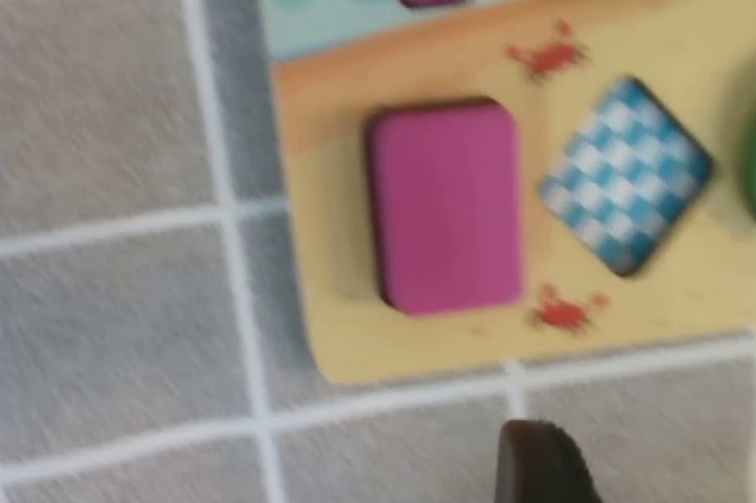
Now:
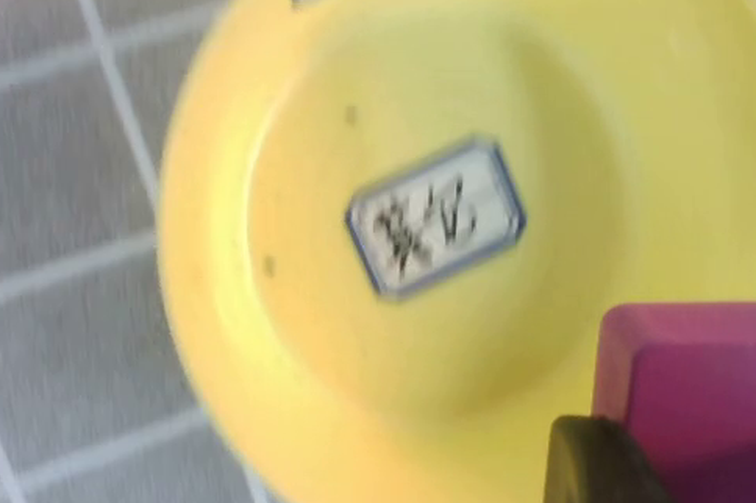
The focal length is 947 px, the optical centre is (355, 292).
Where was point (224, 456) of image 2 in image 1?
out of view
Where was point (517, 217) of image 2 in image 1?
out of view
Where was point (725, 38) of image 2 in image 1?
out of view
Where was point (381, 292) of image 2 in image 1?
out of view
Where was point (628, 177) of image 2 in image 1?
out of view
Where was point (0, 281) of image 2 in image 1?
out of view
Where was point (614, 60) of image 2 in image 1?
out of view
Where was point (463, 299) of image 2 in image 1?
out of view
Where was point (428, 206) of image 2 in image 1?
out of view
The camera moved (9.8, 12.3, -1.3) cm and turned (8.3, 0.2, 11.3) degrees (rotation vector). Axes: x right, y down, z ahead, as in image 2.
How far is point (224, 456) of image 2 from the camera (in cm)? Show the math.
Same point in image 1: out of view, so can't triangulate
Estimated depth ≈ 20.8 cm
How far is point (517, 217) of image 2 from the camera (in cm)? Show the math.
Same point in image 1: out of view, so can't triangulate
Estimated depth ≈ 21.0 cm
